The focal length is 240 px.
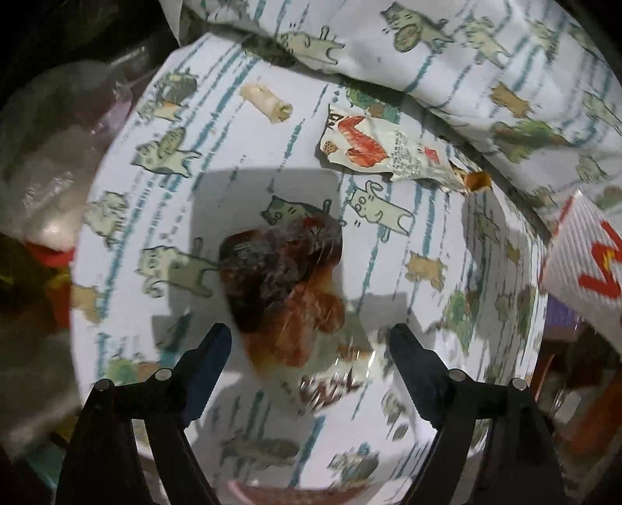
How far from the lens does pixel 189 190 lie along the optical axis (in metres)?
0.13

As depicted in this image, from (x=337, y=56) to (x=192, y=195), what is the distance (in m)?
0.14

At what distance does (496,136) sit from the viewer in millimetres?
138

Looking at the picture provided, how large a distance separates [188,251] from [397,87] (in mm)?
192

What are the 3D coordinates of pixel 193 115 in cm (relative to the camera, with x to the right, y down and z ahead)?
(-8.4, -10.5, 13.3)

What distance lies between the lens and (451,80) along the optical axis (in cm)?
11.9

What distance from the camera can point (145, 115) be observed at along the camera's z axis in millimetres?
122

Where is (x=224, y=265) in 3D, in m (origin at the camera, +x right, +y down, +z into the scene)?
(-0.050, 0.002, 0.132)

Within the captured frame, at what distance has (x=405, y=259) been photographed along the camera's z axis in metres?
0.17

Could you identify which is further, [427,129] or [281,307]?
[427,129]

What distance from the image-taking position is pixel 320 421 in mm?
137

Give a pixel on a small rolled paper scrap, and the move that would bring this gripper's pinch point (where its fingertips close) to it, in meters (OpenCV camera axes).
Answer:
(266, 102), offset (-0.033, -0.154, 0.017)

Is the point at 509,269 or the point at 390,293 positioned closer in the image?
the point at 390,293

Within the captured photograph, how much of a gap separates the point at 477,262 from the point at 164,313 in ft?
0.84

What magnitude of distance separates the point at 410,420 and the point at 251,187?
216mm

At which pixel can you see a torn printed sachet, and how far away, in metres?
(373,148), 0.155 metres

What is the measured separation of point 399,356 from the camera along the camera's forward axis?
9.6 cm

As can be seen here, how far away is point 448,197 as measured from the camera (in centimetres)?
18.4

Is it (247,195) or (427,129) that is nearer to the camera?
(247,195)

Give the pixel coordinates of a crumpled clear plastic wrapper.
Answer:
(283, 284)
